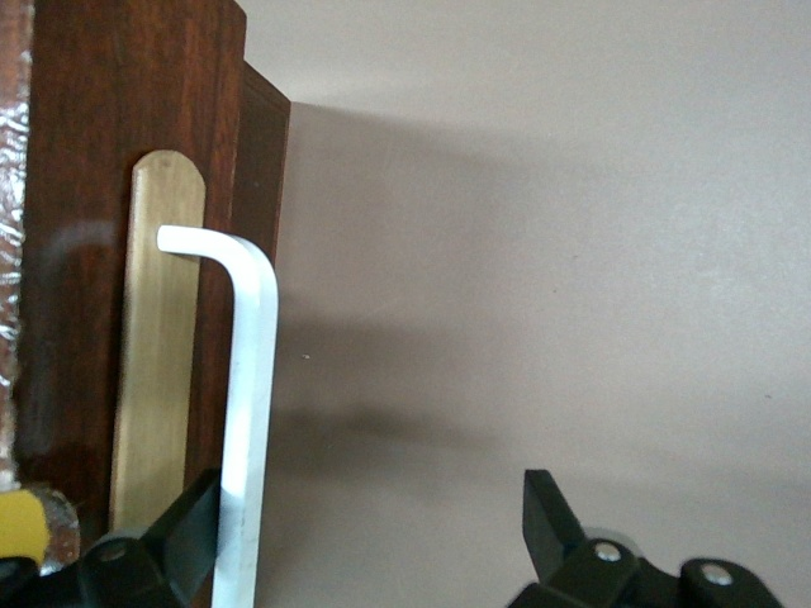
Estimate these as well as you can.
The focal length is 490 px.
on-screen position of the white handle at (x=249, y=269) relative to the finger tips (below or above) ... above
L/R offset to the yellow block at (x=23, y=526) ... 77 mm to the left
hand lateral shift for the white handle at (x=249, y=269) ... 32 mm to the left
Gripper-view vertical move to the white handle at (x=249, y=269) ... up
